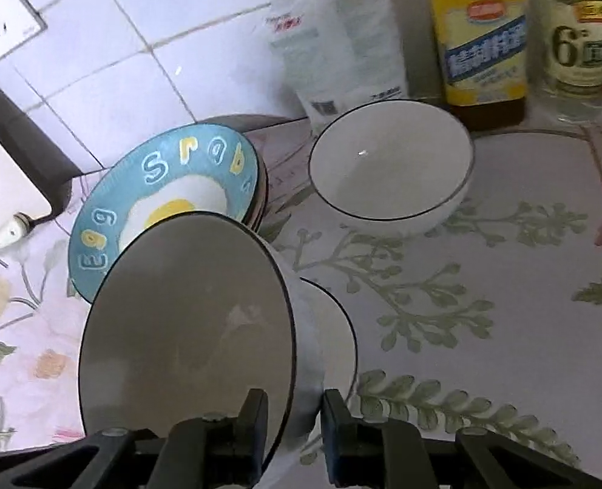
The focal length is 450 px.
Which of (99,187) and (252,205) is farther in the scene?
(99,187)

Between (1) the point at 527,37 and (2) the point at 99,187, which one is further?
(2) the point at 99,187

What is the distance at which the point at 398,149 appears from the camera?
0.34 meters

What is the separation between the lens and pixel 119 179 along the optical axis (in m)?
0.43

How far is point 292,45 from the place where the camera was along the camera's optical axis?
343mm

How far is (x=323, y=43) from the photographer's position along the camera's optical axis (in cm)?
34.2

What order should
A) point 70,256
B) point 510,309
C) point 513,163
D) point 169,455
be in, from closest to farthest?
1. point 169,455
2. point 510,309
3. point 513,163
4. point 70,256

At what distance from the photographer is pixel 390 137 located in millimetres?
340

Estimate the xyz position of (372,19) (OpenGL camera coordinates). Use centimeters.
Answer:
(5.7, 18.2, -32.8)

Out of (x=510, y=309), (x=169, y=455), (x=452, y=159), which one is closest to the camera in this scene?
(x=169, y=455)

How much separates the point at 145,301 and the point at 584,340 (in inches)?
10.37

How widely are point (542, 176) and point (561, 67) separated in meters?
0.10

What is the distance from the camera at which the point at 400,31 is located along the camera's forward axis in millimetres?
355

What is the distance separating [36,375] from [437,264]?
15.24 inches

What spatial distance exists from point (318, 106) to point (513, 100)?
16.7 cm

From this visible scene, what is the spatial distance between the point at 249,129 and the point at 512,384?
354mm

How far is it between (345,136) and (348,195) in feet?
0.16

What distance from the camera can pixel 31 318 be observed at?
42.9 cm

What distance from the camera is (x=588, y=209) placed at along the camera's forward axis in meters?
0.30

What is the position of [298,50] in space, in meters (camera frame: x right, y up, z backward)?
(-0.001, 0.159, -0.345)

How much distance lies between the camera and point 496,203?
12.83 inches

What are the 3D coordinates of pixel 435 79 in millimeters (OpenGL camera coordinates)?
(124, 155, -388)

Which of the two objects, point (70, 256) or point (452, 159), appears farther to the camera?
point (70, 256)
